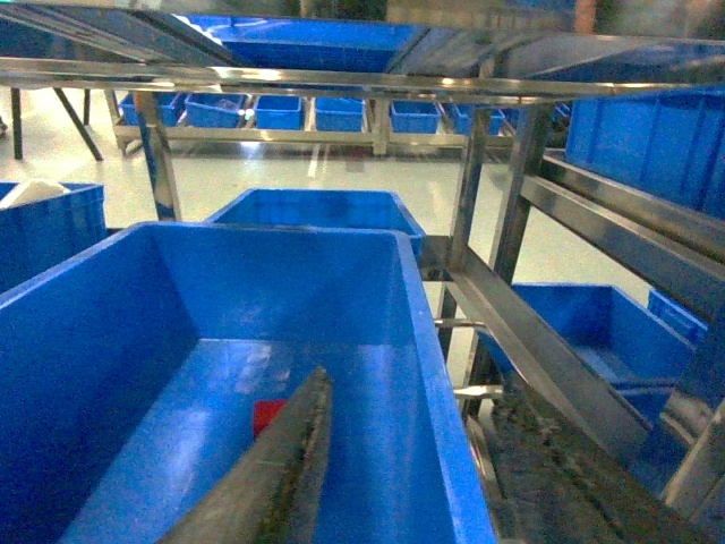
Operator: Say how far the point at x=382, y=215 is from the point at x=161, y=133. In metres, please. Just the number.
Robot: 0.473
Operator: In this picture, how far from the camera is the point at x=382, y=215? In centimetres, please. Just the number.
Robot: 100.3
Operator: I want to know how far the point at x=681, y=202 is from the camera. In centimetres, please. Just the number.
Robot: 69.9
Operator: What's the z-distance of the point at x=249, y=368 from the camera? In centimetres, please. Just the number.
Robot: 58.5
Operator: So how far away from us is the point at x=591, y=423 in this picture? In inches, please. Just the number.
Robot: 20.2
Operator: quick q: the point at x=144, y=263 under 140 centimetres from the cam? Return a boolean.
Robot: true
